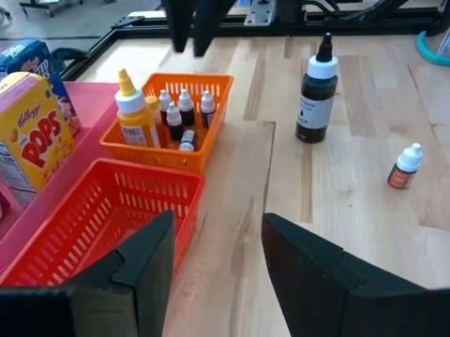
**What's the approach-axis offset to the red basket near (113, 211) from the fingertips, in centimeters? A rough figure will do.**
18

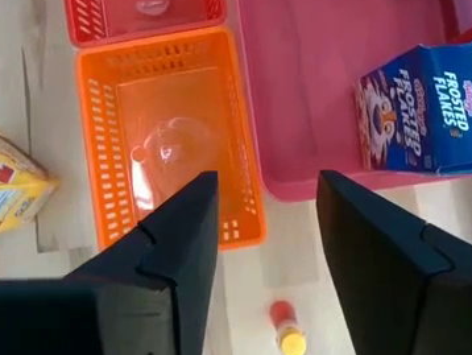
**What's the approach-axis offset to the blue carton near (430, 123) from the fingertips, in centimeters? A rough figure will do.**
12

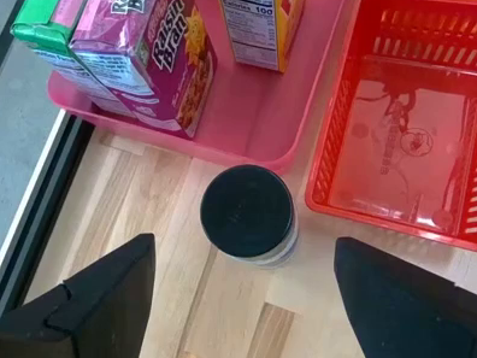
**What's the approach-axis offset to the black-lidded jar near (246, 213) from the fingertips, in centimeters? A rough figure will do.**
7

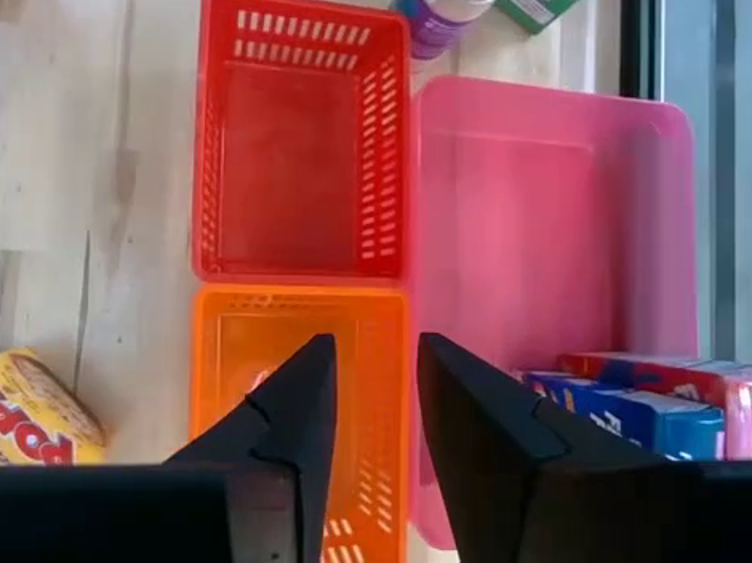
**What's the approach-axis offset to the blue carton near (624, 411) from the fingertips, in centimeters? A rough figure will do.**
12

